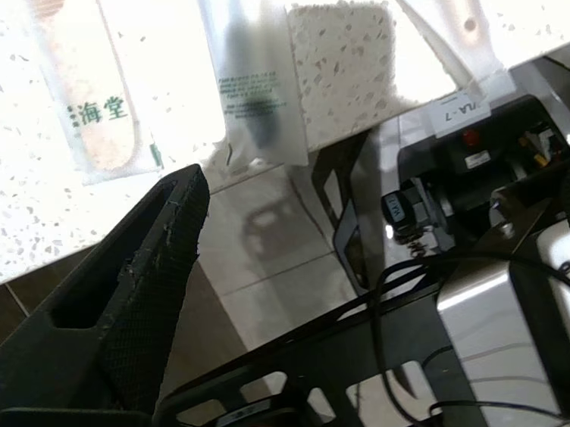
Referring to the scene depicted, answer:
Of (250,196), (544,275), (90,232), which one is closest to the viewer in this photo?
(90,232)

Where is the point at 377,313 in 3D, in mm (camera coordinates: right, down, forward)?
(63, 67, 328)

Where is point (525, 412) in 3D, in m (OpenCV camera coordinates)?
(0.171, 0.142, 0.333)

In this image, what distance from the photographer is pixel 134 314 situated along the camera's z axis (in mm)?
94

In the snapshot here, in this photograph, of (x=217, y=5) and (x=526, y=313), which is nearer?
(x=217, y=5)

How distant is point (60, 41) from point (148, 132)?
49 mm

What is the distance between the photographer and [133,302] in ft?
0.304

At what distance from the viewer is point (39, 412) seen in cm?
6.7

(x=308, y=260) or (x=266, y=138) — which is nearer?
(x=266, y=138)

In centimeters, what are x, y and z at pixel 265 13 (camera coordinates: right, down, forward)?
(-0.7, -8.0, 19.9)

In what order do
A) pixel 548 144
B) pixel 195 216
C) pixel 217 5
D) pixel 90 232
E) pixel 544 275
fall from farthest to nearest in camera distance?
pixel 548 144 → pixel 544 275 → pixel 90 232 → pixel 217 5 → pixel 195 216

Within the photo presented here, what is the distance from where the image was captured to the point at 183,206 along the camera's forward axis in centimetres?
11.8

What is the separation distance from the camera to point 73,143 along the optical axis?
228mm

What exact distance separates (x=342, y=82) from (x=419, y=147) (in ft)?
2.230

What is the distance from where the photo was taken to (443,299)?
0.315 m

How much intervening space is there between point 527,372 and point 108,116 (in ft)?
0.998

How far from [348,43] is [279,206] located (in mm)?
981

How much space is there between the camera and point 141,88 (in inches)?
8.72

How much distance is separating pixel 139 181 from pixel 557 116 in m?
0.821

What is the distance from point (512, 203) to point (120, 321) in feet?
1.250

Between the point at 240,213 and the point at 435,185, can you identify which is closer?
the point at 435,185

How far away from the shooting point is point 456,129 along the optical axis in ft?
2.758

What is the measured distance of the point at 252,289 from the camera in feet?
4.158
